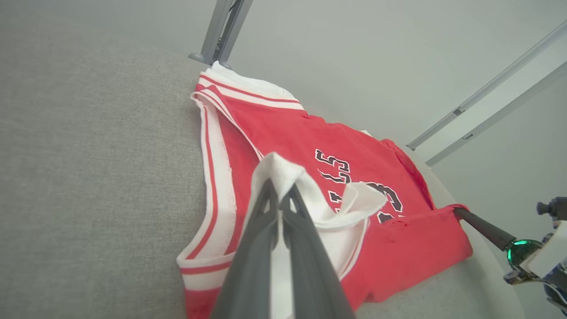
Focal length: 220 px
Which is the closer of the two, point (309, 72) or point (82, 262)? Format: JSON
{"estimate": "point (82, 262)"}
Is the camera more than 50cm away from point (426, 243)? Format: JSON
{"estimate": false}
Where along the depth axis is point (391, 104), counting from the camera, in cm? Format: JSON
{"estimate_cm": 84}
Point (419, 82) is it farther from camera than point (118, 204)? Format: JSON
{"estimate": true}
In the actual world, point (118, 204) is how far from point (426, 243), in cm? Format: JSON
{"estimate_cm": 31}
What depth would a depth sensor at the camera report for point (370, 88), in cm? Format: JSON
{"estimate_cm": 76}
